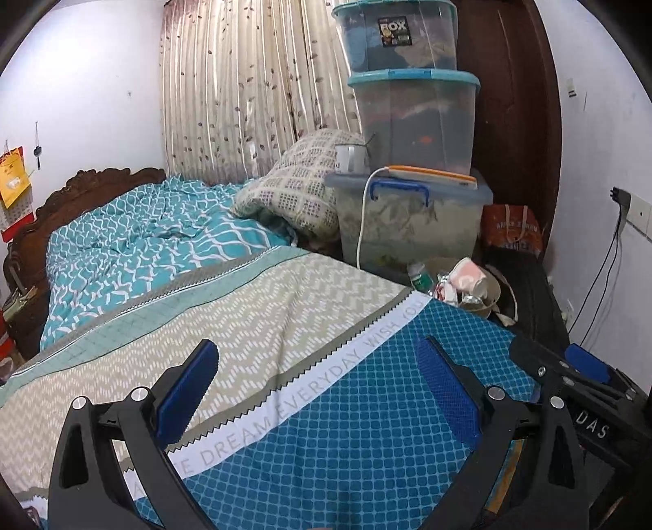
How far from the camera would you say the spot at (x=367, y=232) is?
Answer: 27.9 inches
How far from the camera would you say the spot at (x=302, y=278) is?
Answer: 21.7 inches
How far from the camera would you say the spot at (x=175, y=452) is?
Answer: 8.0 inches
